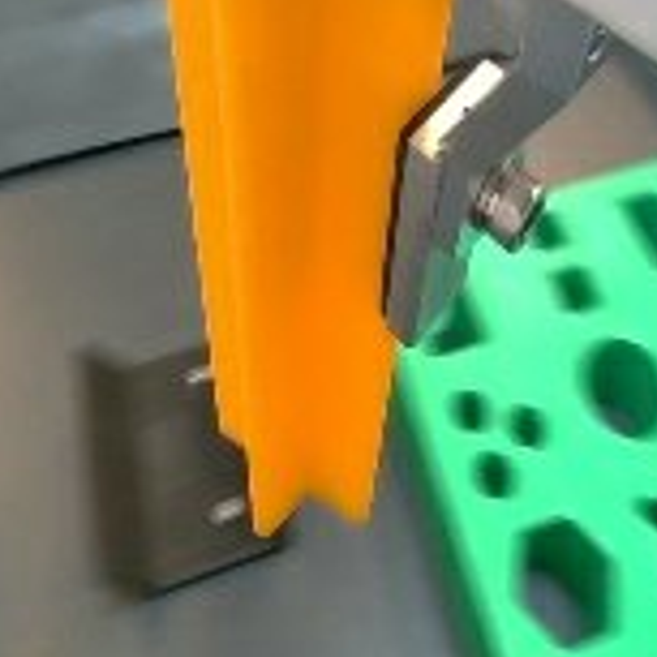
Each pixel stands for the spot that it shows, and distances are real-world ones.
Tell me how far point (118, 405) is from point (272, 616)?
136mm

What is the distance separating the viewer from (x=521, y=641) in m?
0.323

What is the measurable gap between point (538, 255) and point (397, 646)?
202 millimetres

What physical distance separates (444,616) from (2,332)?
1.071 feet

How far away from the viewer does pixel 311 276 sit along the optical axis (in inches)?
5.84

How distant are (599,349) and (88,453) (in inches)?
12.06

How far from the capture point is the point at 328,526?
40.0cm

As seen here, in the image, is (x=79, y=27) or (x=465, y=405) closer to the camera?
(x=465, y=405)

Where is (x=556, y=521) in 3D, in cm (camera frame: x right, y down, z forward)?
(11.9, 7.6, 35.6)

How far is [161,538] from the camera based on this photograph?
0.386m

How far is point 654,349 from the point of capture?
40.3cm

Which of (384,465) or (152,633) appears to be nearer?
(152,633)

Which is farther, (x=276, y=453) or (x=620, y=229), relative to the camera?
(x=620, y=229)

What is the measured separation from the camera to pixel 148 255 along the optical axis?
0.492 metres

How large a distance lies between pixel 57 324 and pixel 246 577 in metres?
0.197

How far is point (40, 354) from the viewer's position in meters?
0.450

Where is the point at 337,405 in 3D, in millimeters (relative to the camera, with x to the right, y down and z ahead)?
(2, 16, 182)

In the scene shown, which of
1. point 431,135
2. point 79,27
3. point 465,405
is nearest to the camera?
point 431,135

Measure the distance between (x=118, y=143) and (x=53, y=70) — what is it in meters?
0.065

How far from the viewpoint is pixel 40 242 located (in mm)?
495

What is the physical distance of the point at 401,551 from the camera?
39.4cm

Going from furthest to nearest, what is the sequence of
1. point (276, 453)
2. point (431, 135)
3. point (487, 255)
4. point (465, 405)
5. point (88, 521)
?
point (487, 255) > point (465, 405) > point (88, 521) > point (276, 453) > point (431, 135)

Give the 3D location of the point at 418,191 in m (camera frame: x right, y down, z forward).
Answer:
(0.017, -0.019, 0.126)
